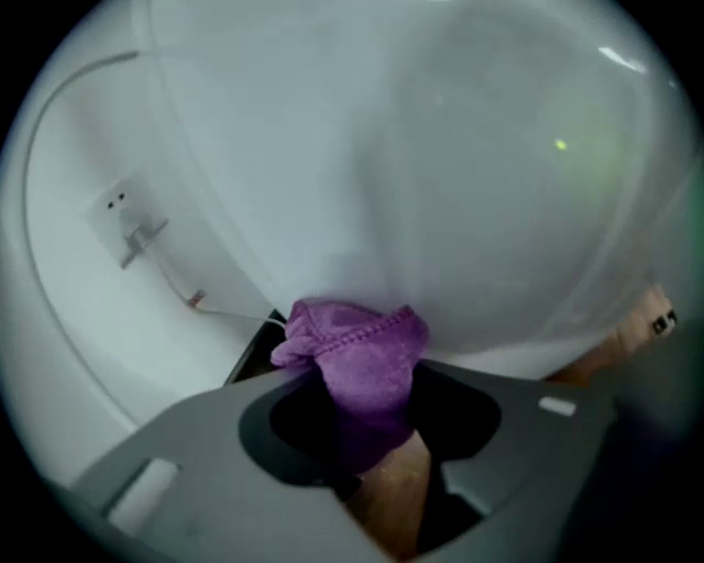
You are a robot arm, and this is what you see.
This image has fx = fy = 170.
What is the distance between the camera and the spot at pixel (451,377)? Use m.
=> approximately 0.068 m
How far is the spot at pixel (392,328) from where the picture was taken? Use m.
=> approximately 0.092 m
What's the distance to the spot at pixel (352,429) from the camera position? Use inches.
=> approximately 3.2 in
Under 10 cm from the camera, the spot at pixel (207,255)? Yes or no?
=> no
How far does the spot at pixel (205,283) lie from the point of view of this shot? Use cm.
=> approximately 20.9 cm
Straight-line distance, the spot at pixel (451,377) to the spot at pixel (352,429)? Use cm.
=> approximately 6.6 cm
